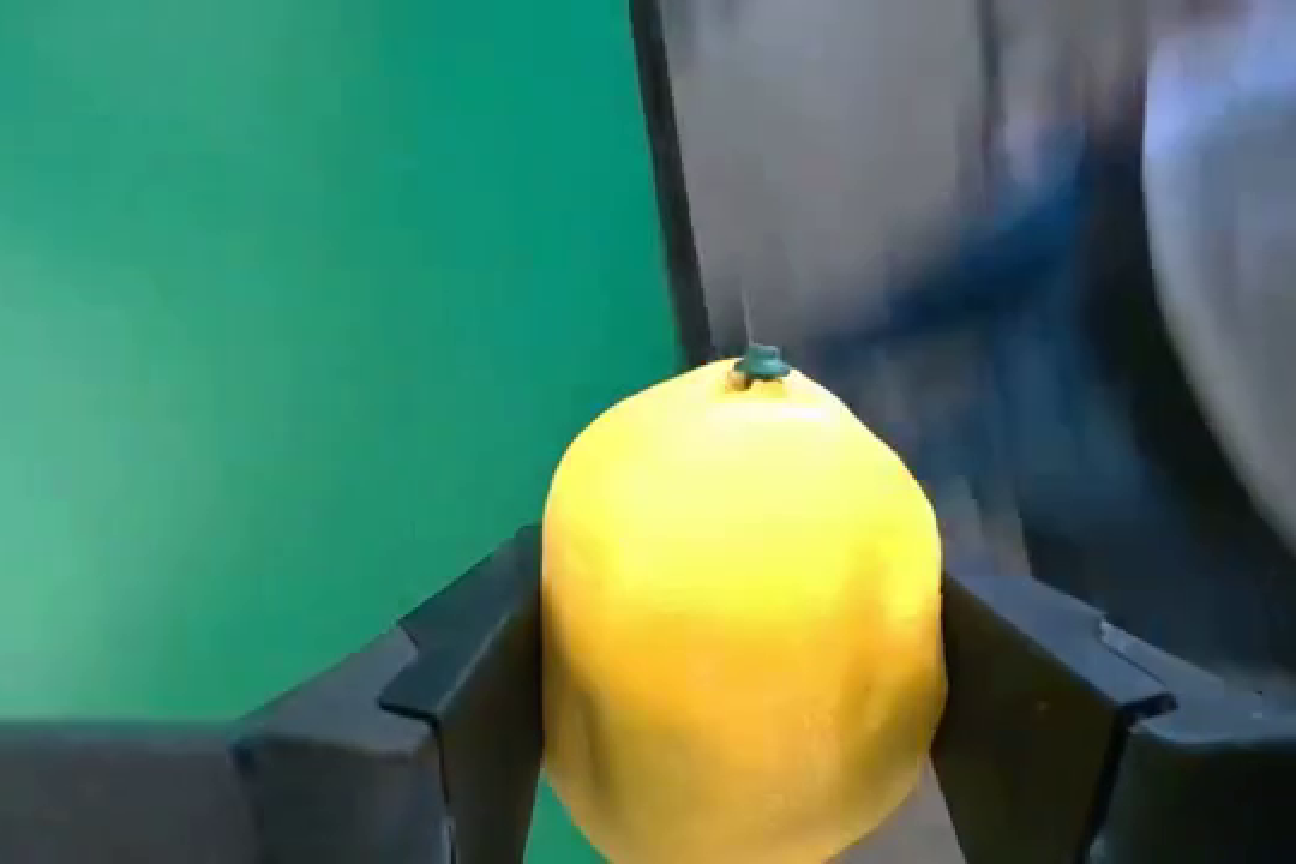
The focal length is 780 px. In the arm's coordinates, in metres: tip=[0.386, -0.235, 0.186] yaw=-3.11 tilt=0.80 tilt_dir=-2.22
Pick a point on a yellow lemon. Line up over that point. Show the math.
Yellow lemon: pixel (742, 603)
Spot straight below the gripper: (398, 610)
Offset right in the picture: about -0.018 m, after correcting for the viewing angle (in raw pixels, the point is right of the landing spot)
Offset up in the picture: about -0.004 m
Picture right, in the arm's axes = (cos(yaw), sin(yaw)) = (cos(-3.11), sin(-3.11)) = (-1.000, -0.032)
Picture up, in the arm's axes = (-sin(yaw), cos(yaw)) = (0.032, -1.000)
Move = offset right * picture right + offset up * picture up = -0.018 * (-1.000, -0.032) + (-0.004) * (0.032, -1.000) = (0.018, 0.005) m
Target = tip + move = (0.386, -0.235) + (0.018, 0.005) = (0.404, -0.230) m
Length of the move = sqrt(0.018^2 + 0.005^2) = 0.019 m
Lined up already (within 0.02 m)? 0.019 < 0.02, so yes
